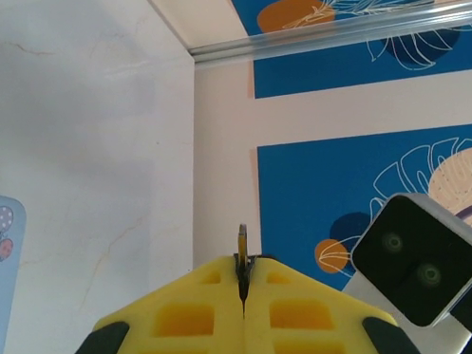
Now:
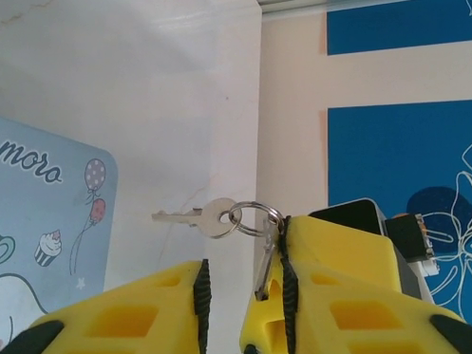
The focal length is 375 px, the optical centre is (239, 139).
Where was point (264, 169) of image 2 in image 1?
[201, 206]
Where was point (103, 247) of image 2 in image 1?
[10, 279]
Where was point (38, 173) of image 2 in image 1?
out of view
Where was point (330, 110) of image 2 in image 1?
[259, 148]
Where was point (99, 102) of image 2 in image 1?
[21, 156]
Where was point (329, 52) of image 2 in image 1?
[256, 96]
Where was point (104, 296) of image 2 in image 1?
on the gripper
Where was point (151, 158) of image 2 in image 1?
[76, 202]
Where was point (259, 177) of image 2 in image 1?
[197, 214]
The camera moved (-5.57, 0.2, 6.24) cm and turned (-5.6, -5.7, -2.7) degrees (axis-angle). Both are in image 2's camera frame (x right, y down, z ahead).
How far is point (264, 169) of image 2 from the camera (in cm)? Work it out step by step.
Same point in image 1: (201, 206)
Lens distortion: small
Corrected for the turn = (201, 206) rotated by (5.6, 5.7, 2.7) degrees = (236, 167)
Parallax in x = 236 - 264 = -28 px
Pixels from centre = 236 - 239 = -3 px
Depth = (focal length · move right - pixels from centre · move ahead) / parallax = (375 · (-5.57) - (-3) · 6.24) / (-28) = (-2088.75 - (-18.72)) / (-28) = -2070.03 / (-28) = 73.9 cm
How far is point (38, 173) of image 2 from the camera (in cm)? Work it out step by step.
Same point in image 1: out of view, so can't triangulate
Depth ≈ 16.7 cm
